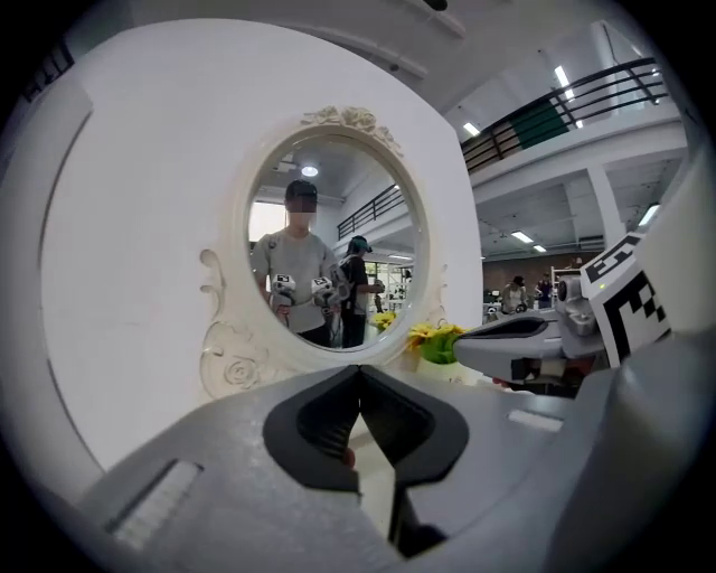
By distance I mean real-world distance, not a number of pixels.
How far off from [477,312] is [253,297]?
2.658 feet

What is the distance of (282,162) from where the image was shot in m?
0.314

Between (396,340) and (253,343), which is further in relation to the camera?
(396,340)

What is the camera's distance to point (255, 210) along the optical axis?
0.941ft

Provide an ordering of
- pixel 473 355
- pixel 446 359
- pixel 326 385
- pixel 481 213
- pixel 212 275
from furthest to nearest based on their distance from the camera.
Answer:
1. pixel 481 213
2. pixel 446 359
3. pixel 212 275
4. pixel 473 355
5. pixel 326 385

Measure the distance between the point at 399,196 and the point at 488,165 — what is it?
298.8cm

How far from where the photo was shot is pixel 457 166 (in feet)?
2.081

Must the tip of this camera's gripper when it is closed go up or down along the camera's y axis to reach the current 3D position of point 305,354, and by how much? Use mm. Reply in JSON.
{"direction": "down", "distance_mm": 85}

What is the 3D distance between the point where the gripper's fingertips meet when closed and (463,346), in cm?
9.5

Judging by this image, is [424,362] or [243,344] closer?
[243,344]

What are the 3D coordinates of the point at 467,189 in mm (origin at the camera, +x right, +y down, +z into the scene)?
(532, -458, 666)

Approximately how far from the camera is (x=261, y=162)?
26.4 cm

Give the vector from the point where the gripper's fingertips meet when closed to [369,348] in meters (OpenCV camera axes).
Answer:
(0.023, 0.104, 0.286)

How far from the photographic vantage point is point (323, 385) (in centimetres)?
7.8

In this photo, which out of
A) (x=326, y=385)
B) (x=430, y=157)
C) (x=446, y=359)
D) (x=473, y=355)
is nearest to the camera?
(x=326, y=385)

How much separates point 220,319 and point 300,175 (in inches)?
13.72

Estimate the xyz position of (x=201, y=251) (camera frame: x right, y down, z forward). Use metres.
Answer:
(-0.264, -0.057, 0.225)

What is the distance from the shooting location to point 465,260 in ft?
1.937

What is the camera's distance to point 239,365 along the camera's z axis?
9.87 inches

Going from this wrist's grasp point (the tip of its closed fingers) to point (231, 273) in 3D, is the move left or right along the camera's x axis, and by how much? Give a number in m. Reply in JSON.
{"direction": "left", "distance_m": 0.224}

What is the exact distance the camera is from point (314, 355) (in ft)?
1.061

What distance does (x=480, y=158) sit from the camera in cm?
206.1

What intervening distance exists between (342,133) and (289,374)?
588 mm

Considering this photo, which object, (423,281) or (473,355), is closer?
(473,355)

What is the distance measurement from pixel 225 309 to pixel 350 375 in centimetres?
27.4

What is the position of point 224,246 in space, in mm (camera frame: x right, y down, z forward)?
(-228, -65, 243)

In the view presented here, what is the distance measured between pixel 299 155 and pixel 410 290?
46.4cm
